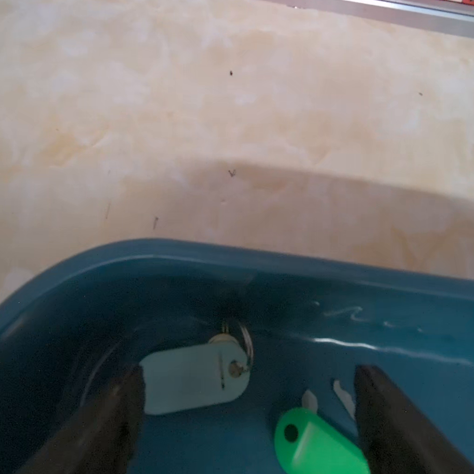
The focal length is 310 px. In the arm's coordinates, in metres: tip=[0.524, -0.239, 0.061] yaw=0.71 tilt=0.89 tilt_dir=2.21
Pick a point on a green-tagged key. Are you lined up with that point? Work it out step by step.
Green-tagged key: at (321, 458)
Where the gripper would land if lowered vertically: (238, 375)
Gap right in the image: about 0.033 m
Gap up in the image: about -0.027 m
Image right, in the arm's axes = (cos(yaw), sin(yaw)) = (cos(0.71), sin(0.71)) = (0.758, 0.652)
Image up, in the arm's axes = (-sin(yaw), cos(yaw)) = (-0.652, 0.758)
Move = gap right * image right + gap up * image up = 0.033 * (0.758, 0.652) + (-0.027) * (-0.652, 0.758) = (0.043, 0.001) m
New position = tip + move = (0.524, -0.239) + (0.043, 0.001) = (0.567, -0.238) m
Length of the move = sqrt(0.043^2 + 0.001^2) = 0.043 m
Lined up (within 0.02 m)? 0.043 >= 0.02, so no
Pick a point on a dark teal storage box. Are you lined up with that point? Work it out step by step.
Dark teal storage box: at (470, 344)
Where the gripper would land if lowered vertically: (238, 375)
Gap right in the image: about 0.100 m
Gap up in the image: about 0.012 m
Image right, in the arm's axes = (cos(yaw), sin(yaw)) = (cos(0.71), sin(0.71)) = (0.758, 0.652)
Image up, in the arm's axes = (-sin(yaw), cos(yaw)) = (-0.652, 0.758)
Move = gap right * image right + gap up * image up = 0.100 * (0.758, 0.652) + 0.012 * (-0.652, 0.758) = (0.068, 0.074) m
New position = tip + move = (0.524, -0.239) + (0.068, 0.074) = (0.592, -0.165) m
Length of the move = sqrt(0.068^2 + 0.074^2) = 0.100 m
Lined up (within 0.02 m)? 0.100 >= 0.02, so no
